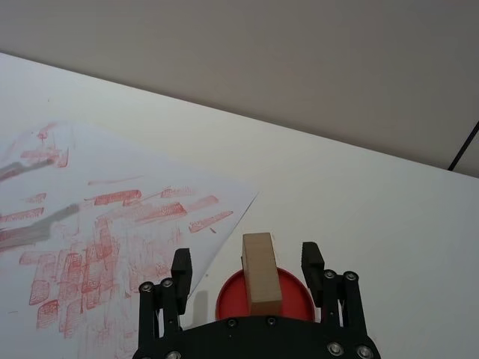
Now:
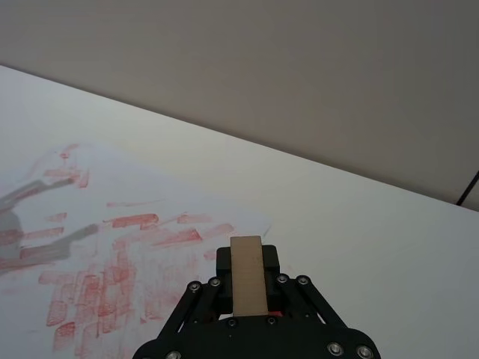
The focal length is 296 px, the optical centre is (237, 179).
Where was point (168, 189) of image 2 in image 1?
[150, 165]
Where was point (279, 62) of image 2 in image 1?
[259, 25]
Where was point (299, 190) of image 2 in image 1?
[285, 159]
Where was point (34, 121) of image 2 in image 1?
[9, 102]
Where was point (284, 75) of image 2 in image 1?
[265, 39]
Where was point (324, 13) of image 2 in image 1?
out of view
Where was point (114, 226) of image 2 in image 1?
[95, 204]
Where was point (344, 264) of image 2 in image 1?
[331, 229]
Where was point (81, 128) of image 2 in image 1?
[59, 107]
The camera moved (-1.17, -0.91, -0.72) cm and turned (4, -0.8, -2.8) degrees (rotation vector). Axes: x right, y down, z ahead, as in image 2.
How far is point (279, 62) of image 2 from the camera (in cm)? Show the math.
Match in image 1: (259, 25)
Lens distortion: small
With the camera's turn undone = (259, 25) rotated by (-4, 0.8, 2.8) degrees = (269, 51)
Disparity in y = 51 − 62 = -11 px
Pixels from centre = 51 − 179 = -128 px
Depth = (focal length × move down − pixels from centre × move ahead) ÷ disparity = (296 × (-0.91) − (-128) × (-0.72)) ÷ (-11) = (-269.36 − 92.16) ÷ (-11) = -361.52 ÷ (-11) = 32.9 cm
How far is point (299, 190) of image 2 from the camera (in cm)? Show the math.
Match in image 1: (285, 159)
Lens distortion: small
With the camera's turn undone = (285, 159) rotated by (-4, 0.8, 2.8) degrees = (290, 182)
Disparity in x = 290 − 299 = -9 px, too small to triangulate
Estimated depth ≈ 33.7 cm
